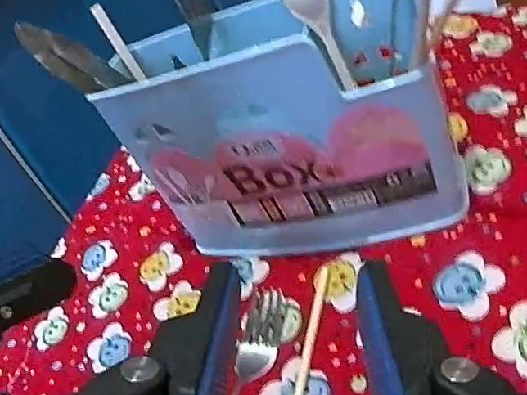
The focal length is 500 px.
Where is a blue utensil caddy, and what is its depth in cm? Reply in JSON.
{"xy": [268, 162], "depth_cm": 26.9}
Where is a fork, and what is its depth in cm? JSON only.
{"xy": [259, 339], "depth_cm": 27.6}
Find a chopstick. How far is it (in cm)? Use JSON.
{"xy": [314, 321], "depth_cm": 26.9}
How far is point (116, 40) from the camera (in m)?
0.31
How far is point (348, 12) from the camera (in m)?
0.28
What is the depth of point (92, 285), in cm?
37.1
